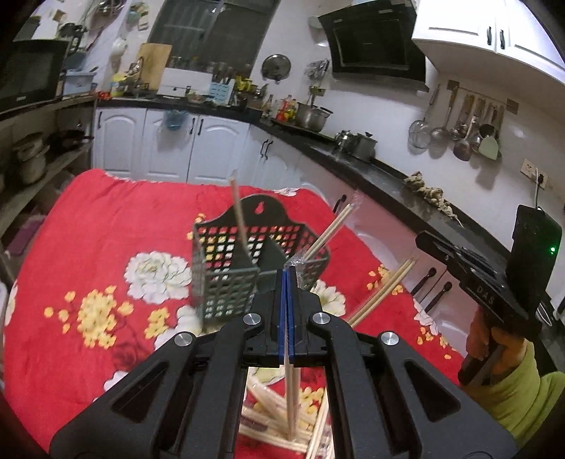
Prompt: Is the surface at column 149, row 189 at less than 0.7 ft from the camera? Reply YES or NO.
Response: NO

Prompt: From the camera, how far is the surface at column 148, row 213? Give it in feet.
Response: 1.3

Prompt: I'm wondering how far the surface at column 183, row 76 is from the surface at column 239, row 67. Give it in feet.
Response: 1.9

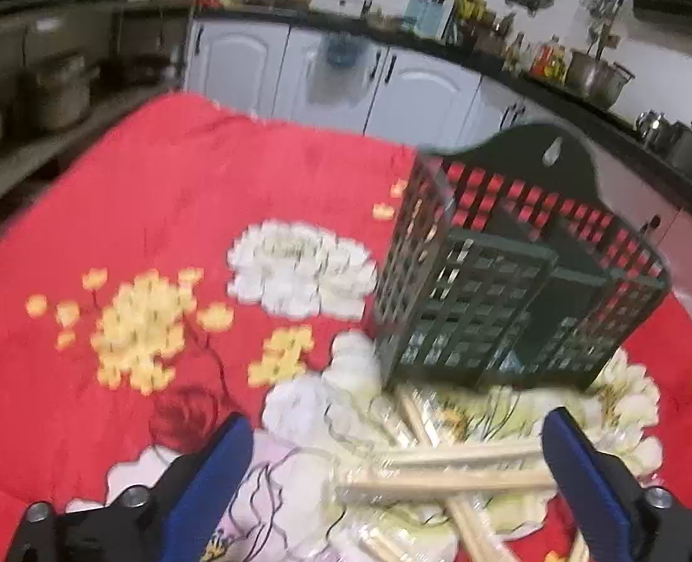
Prompt: Is the surface at column 455, row 188 at less than 2 ft from the camera? Reply YES or NO.
Response: YES

Prompt: From the camera, how far is the surface at column 73, row 466? Give it in feet.
Response: 0.5

Prompt: I'm wondering how far the surface at column 687, row 152 is from the surface at column 299, row 64. Give it in feet.
Response: 4.8

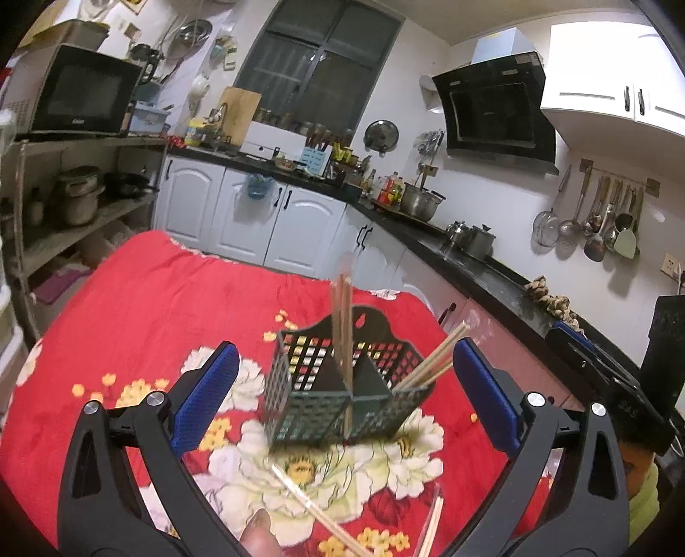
Prompt: Is the surface at column 363, row 86 at less than 10 ft from the camera? Reply YES or NO.
Response: YES

Prompt: From the camera, how far is the surface at column 397, row 114? Give it in feet.
Response: 6.6

Prompt: I'm wondering how far the surface at column 167, row 125 is from the surface at column 369, row 136. Give it in feet.
Response: 5.2

